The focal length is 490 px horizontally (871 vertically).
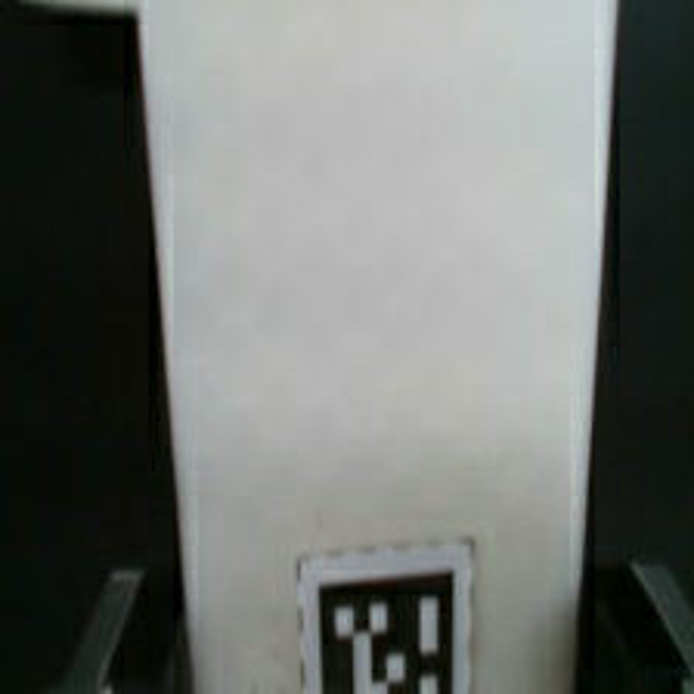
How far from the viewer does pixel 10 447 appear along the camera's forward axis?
218 millimetres

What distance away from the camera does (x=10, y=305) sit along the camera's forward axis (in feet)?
0.697

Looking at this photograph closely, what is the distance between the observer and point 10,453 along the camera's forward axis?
0.218 meters

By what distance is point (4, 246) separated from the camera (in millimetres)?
210

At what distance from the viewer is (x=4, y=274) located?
0.211 metres
